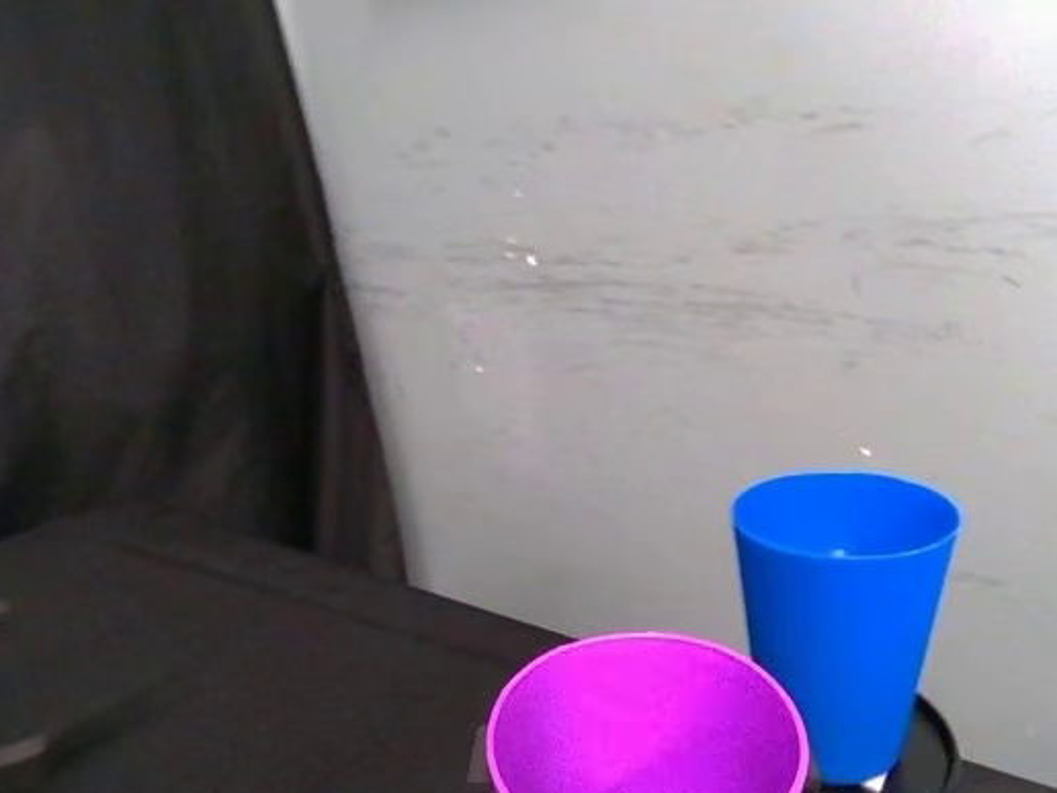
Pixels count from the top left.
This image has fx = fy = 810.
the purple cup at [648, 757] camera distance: 0.160 m.
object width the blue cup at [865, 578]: 0.050 m.
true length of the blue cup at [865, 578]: 0.096 m.
